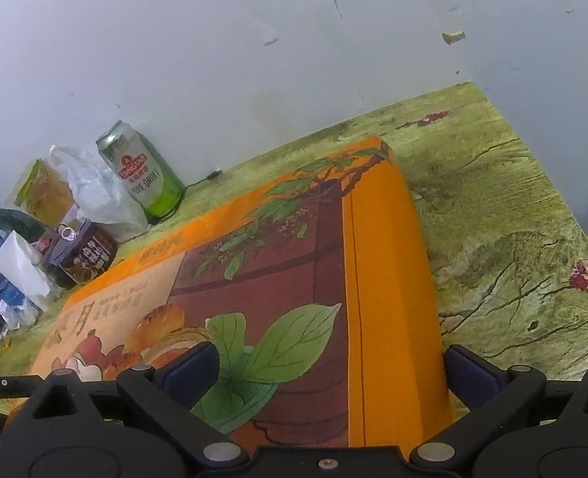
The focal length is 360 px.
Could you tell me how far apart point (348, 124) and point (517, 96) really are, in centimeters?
24.2 cm.
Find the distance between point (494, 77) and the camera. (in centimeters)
39.1 cm.
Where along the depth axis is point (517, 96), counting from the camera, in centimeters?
40.1 cm.
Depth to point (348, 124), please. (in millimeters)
462 mm.
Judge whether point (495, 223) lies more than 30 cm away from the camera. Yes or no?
No.
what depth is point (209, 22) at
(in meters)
0.395 m.
